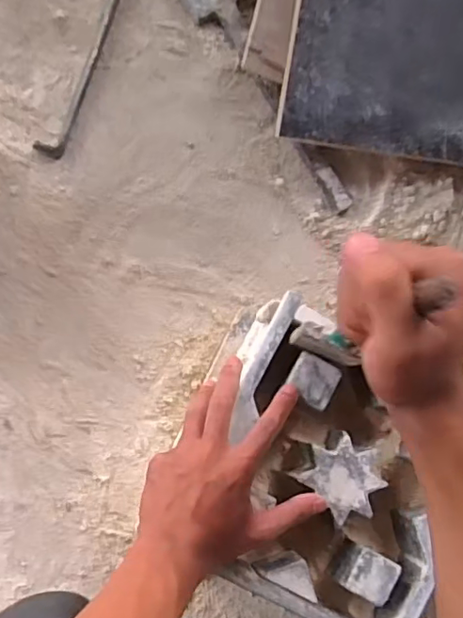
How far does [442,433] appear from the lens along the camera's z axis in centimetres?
30.8

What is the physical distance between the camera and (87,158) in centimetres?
60.5

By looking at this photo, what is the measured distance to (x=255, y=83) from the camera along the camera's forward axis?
642 mm

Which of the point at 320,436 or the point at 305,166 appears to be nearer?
the point at 320,436

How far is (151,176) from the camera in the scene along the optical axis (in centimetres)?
61.4

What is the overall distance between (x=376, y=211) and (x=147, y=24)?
0.30 metres

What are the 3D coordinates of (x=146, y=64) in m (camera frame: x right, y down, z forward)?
(-0.088, -0.235, 0.631)

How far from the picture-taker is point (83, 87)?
0.61 metres

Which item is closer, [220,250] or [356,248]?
[356,248]

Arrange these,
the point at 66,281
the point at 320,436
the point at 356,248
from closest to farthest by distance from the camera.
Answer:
the point at 356,248 → the point at 320,436 → the point at 66,281

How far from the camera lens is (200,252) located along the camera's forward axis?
61.6 cm

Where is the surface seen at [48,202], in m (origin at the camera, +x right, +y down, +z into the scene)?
(-0.184, -0.100, 0.595)

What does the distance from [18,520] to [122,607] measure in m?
0.29

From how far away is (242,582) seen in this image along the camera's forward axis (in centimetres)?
43.6

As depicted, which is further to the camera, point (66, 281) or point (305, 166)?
point (305, 166)

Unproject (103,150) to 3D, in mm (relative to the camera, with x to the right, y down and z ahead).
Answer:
(-129, -151, 609)

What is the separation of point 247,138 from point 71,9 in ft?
0.69

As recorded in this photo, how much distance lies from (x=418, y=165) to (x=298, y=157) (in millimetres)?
128

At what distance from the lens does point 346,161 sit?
0.66m

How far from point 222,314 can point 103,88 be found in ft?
0.82

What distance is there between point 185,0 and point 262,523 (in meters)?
0.51

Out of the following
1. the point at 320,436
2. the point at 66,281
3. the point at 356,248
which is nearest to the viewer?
the point at 356,248

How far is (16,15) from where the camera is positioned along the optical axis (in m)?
0.62
